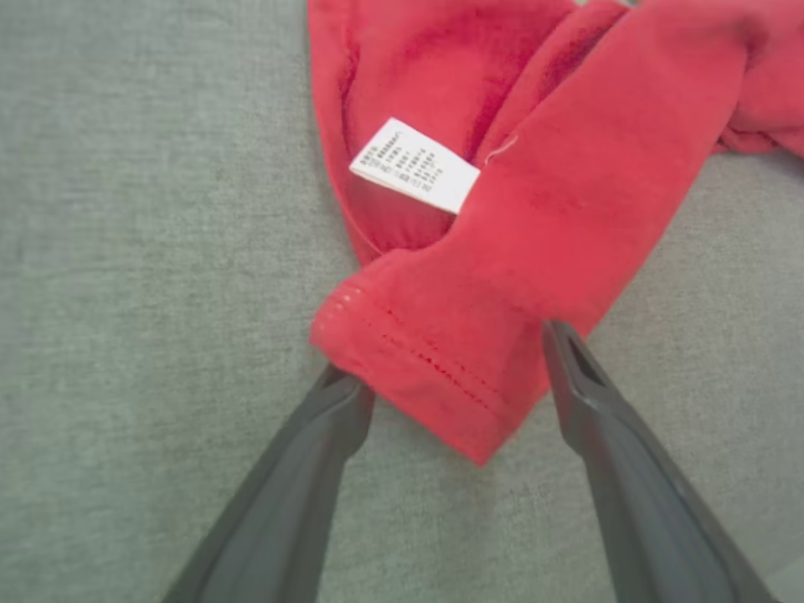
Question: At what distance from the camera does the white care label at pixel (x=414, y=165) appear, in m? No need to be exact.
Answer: 0.12 m

